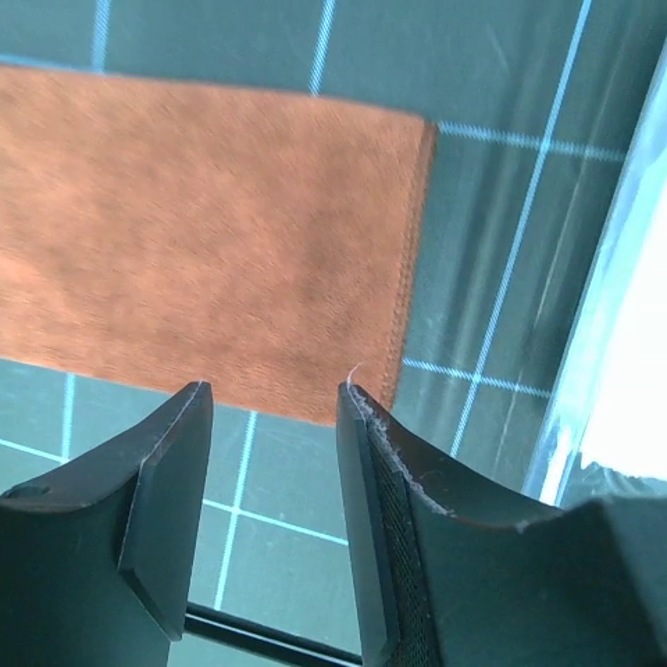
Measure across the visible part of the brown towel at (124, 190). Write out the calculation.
True span ≈ 14.9 cm
Edges: (97, 376), (141, 79)
Apparent span = √((141 - 97)² + (376 - 79)²) = 300 px
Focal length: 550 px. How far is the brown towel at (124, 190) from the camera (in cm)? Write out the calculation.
Distance from the camera = focal length × true span / apparent span = 550 × 14.9 / 300 = 27.3 cm
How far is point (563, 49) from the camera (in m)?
0.224
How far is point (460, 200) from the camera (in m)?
0.246
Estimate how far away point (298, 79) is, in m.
0.249
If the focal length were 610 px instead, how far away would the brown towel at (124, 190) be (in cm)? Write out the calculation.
Distance from the camera = focal length × true span / apparent span = 610 × 14.9 / 300 = 30.3 cm
